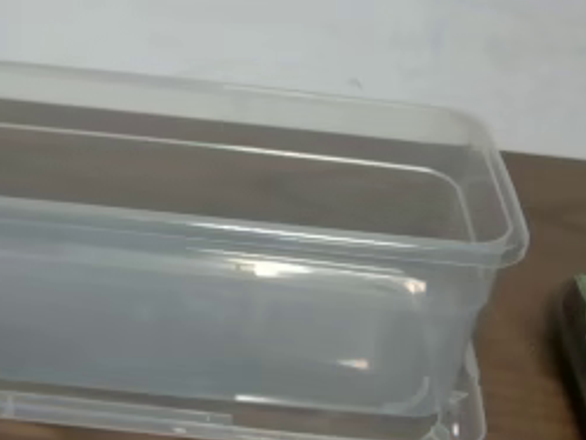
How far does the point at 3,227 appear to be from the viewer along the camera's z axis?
0.288 m

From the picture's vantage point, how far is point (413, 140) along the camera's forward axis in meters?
0.371

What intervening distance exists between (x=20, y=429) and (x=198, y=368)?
0.079 m

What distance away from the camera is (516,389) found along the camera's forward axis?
368 millimetres

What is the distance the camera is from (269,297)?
0.987ft

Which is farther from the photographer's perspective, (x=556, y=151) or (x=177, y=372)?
(x=556, y=151)

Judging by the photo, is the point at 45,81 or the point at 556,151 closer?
the point at 45,81

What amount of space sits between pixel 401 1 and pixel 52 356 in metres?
0.372

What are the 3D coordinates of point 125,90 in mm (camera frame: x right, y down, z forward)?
(-83, -64, 386)

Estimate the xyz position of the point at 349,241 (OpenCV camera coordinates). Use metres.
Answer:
(0.020, 0.008, 0.278)

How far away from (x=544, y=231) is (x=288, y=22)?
9.49 inches

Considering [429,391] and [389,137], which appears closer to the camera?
[429,391]

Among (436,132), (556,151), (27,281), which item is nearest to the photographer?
(27,281)

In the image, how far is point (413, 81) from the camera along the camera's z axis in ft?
1.953

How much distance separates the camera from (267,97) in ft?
1.256

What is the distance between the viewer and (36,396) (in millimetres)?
332

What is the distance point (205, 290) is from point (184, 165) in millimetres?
115

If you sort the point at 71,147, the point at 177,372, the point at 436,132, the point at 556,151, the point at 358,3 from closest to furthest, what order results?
the point at 177,372 → the point at 436,132 → the point at 71,147 → the point at 358,3 → the point at 556,151

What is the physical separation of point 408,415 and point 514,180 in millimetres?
293

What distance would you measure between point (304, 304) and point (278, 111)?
0.389 feet

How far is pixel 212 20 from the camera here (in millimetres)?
578

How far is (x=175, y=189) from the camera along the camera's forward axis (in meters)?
0.405

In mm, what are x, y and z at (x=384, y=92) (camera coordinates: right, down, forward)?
(72, -99, 602)
